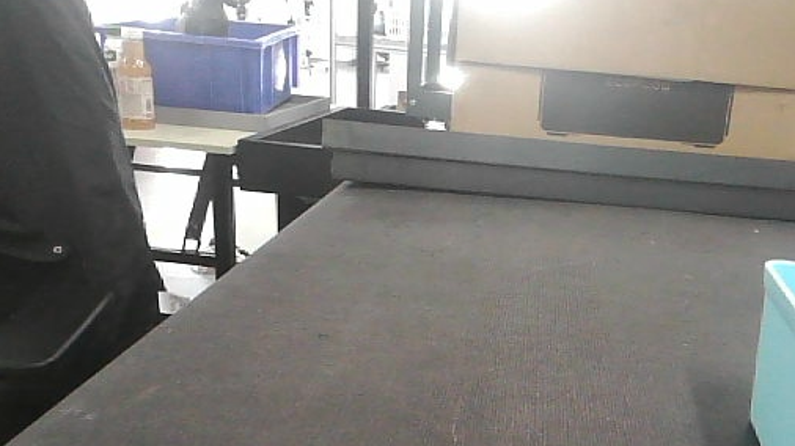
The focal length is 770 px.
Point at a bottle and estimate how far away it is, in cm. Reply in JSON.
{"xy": [135, 84], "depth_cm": 135.4}
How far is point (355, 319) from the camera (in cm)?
59.1
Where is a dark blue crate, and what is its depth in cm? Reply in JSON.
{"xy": [206, 66], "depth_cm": 144.6}
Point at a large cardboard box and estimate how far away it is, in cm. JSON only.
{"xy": [637, 57], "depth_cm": 93.1}
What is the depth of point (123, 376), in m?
0.490
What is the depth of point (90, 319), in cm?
81.3
